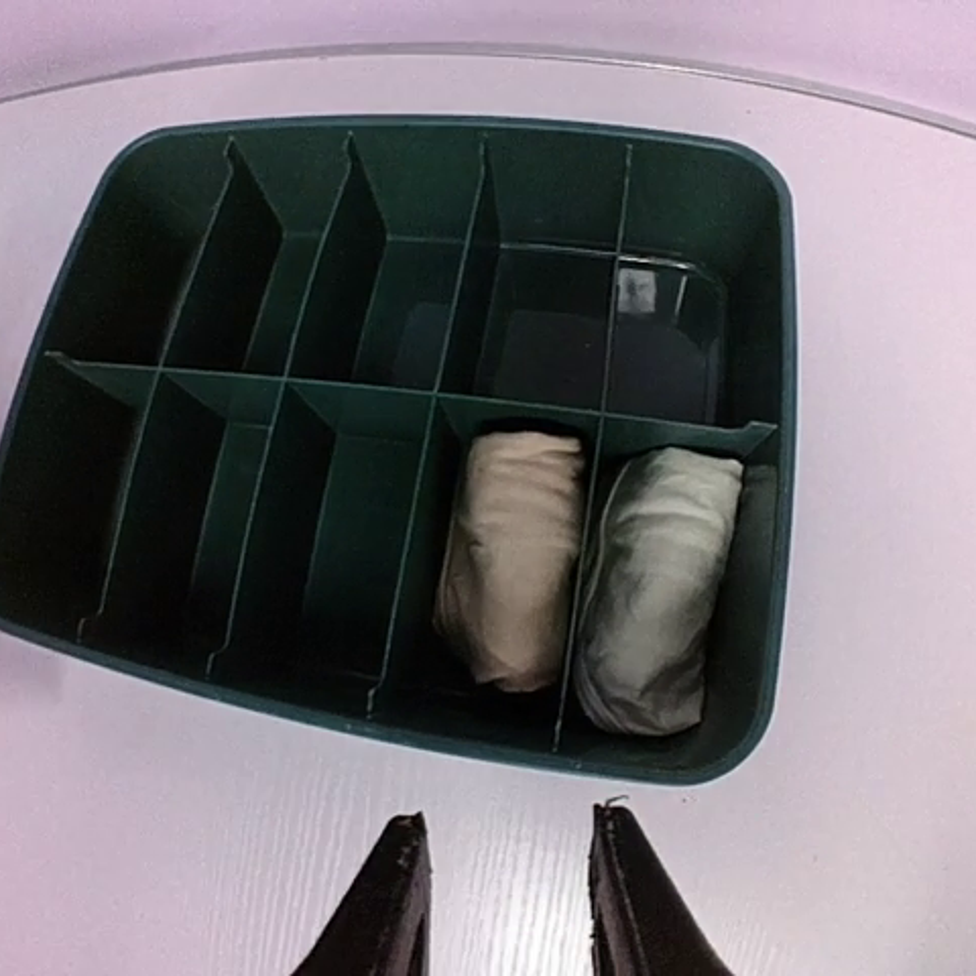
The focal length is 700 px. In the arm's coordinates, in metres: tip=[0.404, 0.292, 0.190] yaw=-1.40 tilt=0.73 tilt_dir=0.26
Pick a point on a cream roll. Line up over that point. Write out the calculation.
Cream roll: at (513, 560)
Where the gripper would land: (538, 759)
Gap right in the picture ≈ -0.009 m
Gap up in the picture ≈ 0.066 m
Picture right, in the arm's axes = (cos(yaw), sin(yaw)) = (cos(-1.40), sin(-1.40)) = (0.170, -0.985)
Picture up, in the arm's axes = (-sin(yaw), cos(yaw)) = (0.985, 0.170)
Move = gap right × picture right + gap up × picture up = -0.009 × (0.170, -0.985) + 0.066 × (0.985, 0.170) = (0.063, 0.020) m
Target = tip + move = (0.404, 0.292) + (0.063, 0.020) = (0.467, 0.312) m
Length of the move = √(0.063² + 0.020²) = 0.066 m
Lined up to begin with (within 0.02 m)? 0.066 ≥ 0.02, so no
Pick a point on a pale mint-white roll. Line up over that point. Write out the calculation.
Pale mint-white roll: at (655, 590)
Where the gripper would land: (538, 759)
Gap right in the picture ≈ 0.041 m
Gap up in the picture ≈ 0.054 m
Picture right, in the arm's axes = (cos(yaw), sin(yaw)) = (cos(-1.40), sin(-1.40)) = (0.170, -0.985)
Picture up, in the arm's axes = (-sin(yaw), cos(yaw)) = (0.985, 0.170)
Move = gap right × picture right + gap up × picture up = 0.041 × (0.170, -0.985) + 0.054 × (0.985, 0.170) = (0.060, -0.031) m
Target = tip + move = (0.404, 0.292) + (0.060, -0.031) = (0.464, 0.261) m
Length of the move = √(0.060² + (-0.031)²) = 0.068 m
Lined up to begin with (within 0.02 m)? 0.068 ≥ 0.02, so no
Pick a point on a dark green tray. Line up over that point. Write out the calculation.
Dark green tray: at (120, 285)
Where the gripper would land: (538, 759)
Gap right in the picture ≈ -0.199 m
Gap up in the picture ≈ 0.203 m
Picture right, in the arm's axes = (cos(yaw), sin(yaw)) = (cos(-1.40), sin(-1.40)) = (0.170, -0.985)
Picture up, in the arm's axes = (-sin(yaw), cos(yaw)) = (0.985, 0.170)
Move = gap right × picture right + gap up × picture up = -0.199 × (0.170, -0.985) + 0.203 × (0.985, 0.170) = (0.166, 0.231) m
Target = tip + move = (0.404, 0.292) + (0.166, 0.231) = (0.570, 0.523) m
Length of the move = √(0.166² + 0.231²) = 0.284 m
Lined up to begin with (within 0.02 m)? 0.284 ≥ 0.02, so no
